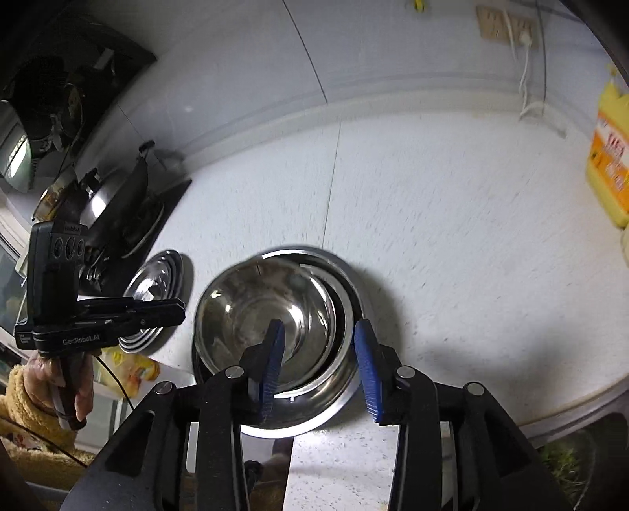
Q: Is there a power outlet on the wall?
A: Yes, near the top right.
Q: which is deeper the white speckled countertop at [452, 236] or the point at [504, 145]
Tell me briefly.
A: The point at [504, 145], by depth.
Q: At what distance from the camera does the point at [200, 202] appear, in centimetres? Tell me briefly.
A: 49.9 centimeters.
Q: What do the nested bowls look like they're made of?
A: They look like they're made of shiny metal, probably stainless steel.
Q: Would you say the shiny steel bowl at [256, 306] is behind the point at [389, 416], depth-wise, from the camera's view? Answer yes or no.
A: Yes.
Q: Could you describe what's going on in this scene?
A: This is a kitchen seen from above a pale countertop, with nested shiny metal bowls near a black gripper's open jaws. A hand in a fuzzy yellow sleeve holds another black device on the left, near a stove with a dark pan. A yellow container with an orange label stands at the right edge.
